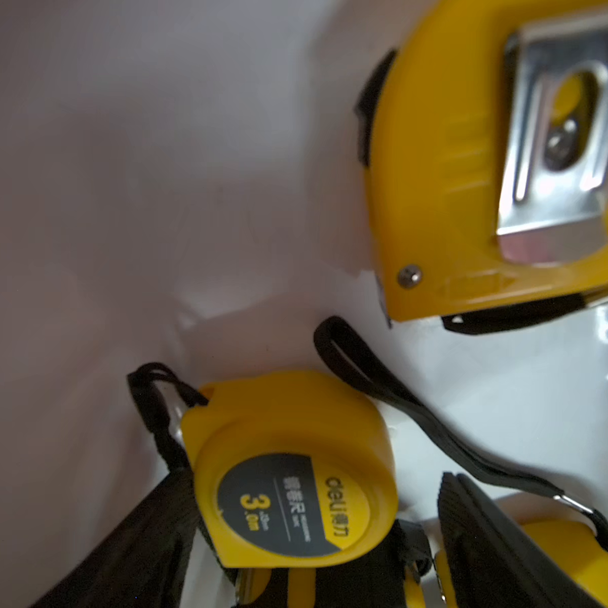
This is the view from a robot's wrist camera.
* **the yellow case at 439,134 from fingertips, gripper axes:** Right 1.8 centimeters, up 8.6 centimeters, back 0.4 centimeters.
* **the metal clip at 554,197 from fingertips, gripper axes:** Right 3.8 centimeters, up 7.7 centimeters, back 0.5 centimeters.
